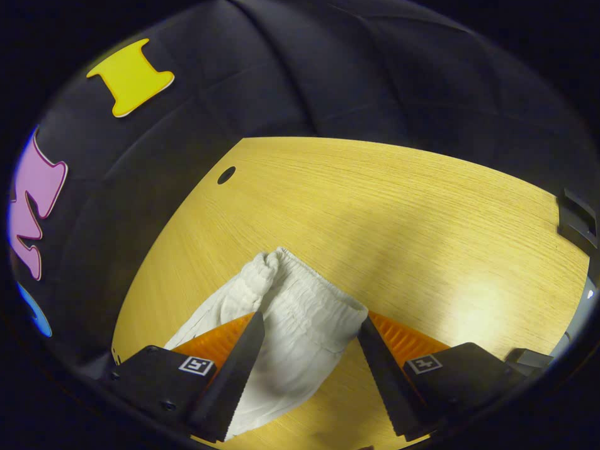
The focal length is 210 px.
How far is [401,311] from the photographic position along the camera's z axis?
118 mm

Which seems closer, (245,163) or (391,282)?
(391,282)

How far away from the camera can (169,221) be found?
464 mm

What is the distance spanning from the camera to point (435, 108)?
12.52 inches

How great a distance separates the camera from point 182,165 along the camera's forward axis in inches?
17.23

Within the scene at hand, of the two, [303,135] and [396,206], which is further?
[303,135]

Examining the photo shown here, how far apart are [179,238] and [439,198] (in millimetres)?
437

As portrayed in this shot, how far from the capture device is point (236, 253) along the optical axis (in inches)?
9.54

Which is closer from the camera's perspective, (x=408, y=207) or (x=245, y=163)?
(x=408, y=207)

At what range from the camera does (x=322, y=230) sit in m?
0.199

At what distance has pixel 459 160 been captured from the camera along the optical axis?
6.27 inches

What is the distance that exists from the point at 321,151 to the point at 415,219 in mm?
197

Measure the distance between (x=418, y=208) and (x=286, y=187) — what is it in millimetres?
176

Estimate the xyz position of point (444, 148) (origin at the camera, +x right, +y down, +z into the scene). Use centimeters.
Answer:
(37.6, -23.2, 39.2)

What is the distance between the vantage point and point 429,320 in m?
0.102

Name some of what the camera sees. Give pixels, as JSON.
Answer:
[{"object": "trousers", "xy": [288, 343]}, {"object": "dark bracket", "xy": [577, 219]}]

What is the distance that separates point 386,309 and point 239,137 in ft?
1.978

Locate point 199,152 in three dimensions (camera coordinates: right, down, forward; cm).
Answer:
(-26.9, -22.0, 46.1)
